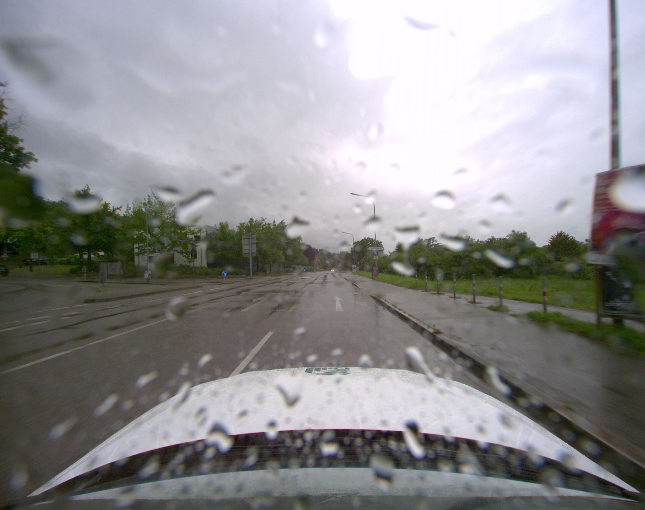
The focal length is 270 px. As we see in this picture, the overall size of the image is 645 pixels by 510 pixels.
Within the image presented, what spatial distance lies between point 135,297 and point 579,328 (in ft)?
56.2

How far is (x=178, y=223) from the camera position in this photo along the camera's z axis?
141 ft

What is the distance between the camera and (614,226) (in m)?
4.62

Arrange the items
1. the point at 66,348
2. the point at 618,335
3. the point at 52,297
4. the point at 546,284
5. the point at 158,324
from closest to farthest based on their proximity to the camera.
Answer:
the point at 618,335 → the point at 66,348 → the point at 546,284 → the point at 158,324 → the point at 52,297

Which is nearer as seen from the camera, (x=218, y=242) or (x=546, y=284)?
(x=546, y=284)

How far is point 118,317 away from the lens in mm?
8596

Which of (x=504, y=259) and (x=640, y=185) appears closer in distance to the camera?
(x=640, y=185)

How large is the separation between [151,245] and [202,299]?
119 ft

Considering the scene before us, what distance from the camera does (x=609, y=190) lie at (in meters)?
4.69

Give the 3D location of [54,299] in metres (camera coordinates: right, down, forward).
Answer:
(-13.65, 2.27, 13.82)

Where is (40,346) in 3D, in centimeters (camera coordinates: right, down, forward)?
(-567, 181, 541)

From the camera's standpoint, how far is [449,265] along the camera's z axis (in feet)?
174

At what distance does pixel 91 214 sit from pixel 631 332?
5545 cm

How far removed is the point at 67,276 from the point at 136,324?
4819cm

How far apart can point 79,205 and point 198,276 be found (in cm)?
1952

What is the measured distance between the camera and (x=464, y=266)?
171 ft

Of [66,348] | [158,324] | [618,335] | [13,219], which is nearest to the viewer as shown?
[618,335]

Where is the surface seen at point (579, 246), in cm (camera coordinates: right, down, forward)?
(6129, -191, 6471)

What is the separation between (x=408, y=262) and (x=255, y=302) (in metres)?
45.1

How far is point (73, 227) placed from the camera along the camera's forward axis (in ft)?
130

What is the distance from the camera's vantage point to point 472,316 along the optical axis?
6.86 meters

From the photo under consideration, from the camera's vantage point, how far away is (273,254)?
59.3 meters

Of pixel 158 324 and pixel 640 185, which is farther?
pixel 158 324
